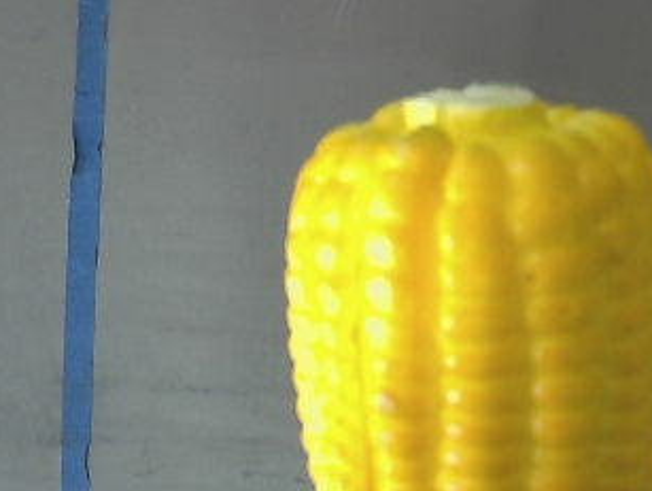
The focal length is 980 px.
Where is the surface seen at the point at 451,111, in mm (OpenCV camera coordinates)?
(15, -16, 119)

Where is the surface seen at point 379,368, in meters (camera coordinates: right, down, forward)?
(0.006, 0.014, 0.114)

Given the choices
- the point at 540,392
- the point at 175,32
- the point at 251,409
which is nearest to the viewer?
the point at 540,392

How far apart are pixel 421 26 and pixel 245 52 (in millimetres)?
58

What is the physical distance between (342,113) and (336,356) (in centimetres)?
20.8

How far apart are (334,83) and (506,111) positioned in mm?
205

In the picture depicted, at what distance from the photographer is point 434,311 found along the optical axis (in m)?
0.110

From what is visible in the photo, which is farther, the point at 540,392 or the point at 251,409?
the point at 251,409

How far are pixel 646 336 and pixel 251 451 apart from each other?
0.249 metres

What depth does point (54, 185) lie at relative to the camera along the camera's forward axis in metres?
0.335

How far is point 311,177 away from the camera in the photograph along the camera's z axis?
0.125 m

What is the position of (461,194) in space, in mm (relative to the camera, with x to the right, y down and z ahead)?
(15, -6, 109)

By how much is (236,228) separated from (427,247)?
226mm

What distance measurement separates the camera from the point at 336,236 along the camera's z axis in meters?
0.117

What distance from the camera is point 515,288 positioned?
10.7 cm

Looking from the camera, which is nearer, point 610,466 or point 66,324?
point 610,466

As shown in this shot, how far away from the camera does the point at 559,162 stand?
0.361 ft

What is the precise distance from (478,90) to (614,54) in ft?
0.658

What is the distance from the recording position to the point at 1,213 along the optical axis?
33.9 centimetres

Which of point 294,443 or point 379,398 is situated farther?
point 294,443

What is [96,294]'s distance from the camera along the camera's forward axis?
0.341 meters

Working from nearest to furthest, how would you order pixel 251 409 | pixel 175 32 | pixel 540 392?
pixel 540 392 < pixel 175 32 < pixel 251 409

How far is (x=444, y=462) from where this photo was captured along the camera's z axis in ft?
0.379
